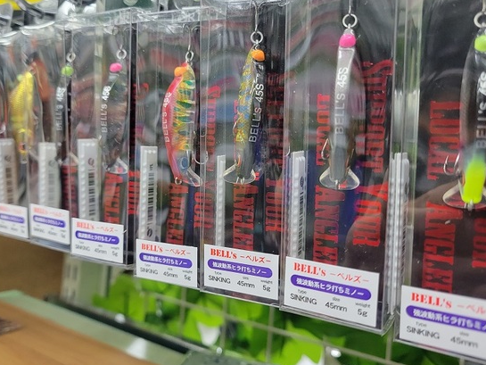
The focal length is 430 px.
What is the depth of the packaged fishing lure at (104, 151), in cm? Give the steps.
Edges: (99, 13), (99, 261)
True size ≈ 10.8 cm
Size in the image = 261 − 13 = 248 px
Depth = focal length × true size / size in the image = 430 × 10.8 / 248 = 18.7 cm
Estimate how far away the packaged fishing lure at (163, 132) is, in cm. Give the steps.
Edges: (168, 11), (167, 282)
True size ≈ 11.0 cm
Size in the image = √((168 − 167)² + (282 − 11)²) = 271 px
Depth = focal length × true size / size in the image = 430 × 11.0 / 271 = 17.5 cm
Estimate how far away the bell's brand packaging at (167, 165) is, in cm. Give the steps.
Edges: (168, 11), (167, 282)
True size ≈ 11.0 cm
Size in the image = √((168 − 167)² + (282 − 11)²) = 271 px
Depth = focal length × true size / size in the image = 430 × 11.0 / 271 = 17.5 cm
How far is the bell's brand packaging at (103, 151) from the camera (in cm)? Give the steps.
Edges: (98, 13), (98, 261)
True size ≈ 10.8 cm
Size in the image = 261 − 13 = 248 px
Depth = focal length × true size / size in the image = 430 × 10.8 / 248 = 18.7 cm
